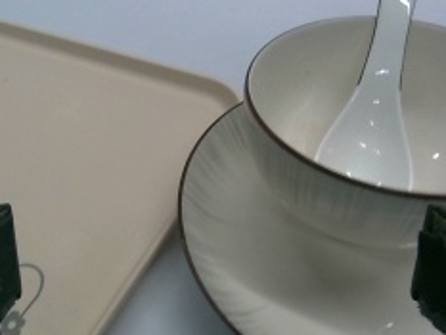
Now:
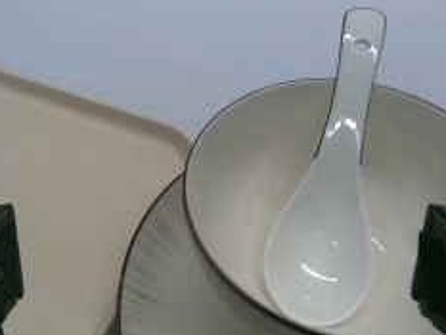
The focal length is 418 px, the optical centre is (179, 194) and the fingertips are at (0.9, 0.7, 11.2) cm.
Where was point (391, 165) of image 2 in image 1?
[429, 98]
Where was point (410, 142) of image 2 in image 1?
out of view
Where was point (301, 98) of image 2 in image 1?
[343, 35]
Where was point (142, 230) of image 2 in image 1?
[194, 159]
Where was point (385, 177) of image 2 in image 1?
[424, 111]
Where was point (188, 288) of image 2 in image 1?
[237, 204]
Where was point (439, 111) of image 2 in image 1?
out of view
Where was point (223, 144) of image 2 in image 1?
[270, 79]
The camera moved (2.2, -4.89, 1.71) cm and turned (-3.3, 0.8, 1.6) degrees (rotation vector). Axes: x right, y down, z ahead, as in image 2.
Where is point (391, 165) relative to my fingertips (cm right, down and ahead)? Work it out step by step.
In image 1: (429, 98)
Lens distortion: small
With the camera's turn undone = (429, 98) rotated by (3.3, -0.8, -1.6) degrees = (422, 66)
Shift in y = 66 - 165 = -99 px
Pixels from centre = 66 - 194 = -128 px
Depth = (focal length * move down - pixels from centre * move ahead) / shift = (418 * (-4.89) - (-128) * 1.71) / (-99) = (-2044.02 - (-218.88)) / (-99) = -1825.14 / (-99) = 18.4 cm
Right of the camera = (x - centre x) * depth / focal length = (391 - 179) * 18.4 / 418 = 9.3 cm
Down from the camera = (y - centre y) * depth / focal length = (165 - 194) * 18.4 / 418 = -1.3 cm
Offset = (right, down, depth) - fingertips = (9.3, -1.3, 18.4) - (0.9, 0.7, 11.2) = (8.4, -2.0, 7.2) cm
Is that point where the fingertips would close? no
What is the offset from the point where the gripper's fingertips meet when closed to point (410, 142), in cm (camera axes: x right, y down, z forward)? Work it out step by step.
In image 1: out of view, so can't triangulate
Depth: about 17.2 cm
Right of the camera = (x - centre x) * depth / focal length = (410 - 179) * 17.2 / 418 = 9.5 cm
Down from the camera = (y - centre y) * depth / focal length = (142 - 194) * 17.2 / 418 = -2.1 cm
Offset = (right, down, depth) - fingertips = (9.5, -2.1, 17.2) - (0.9, 0.7, 11.2) = (8.6, -2.8, 6.0) cm
Is that point where the fingertips would close? no
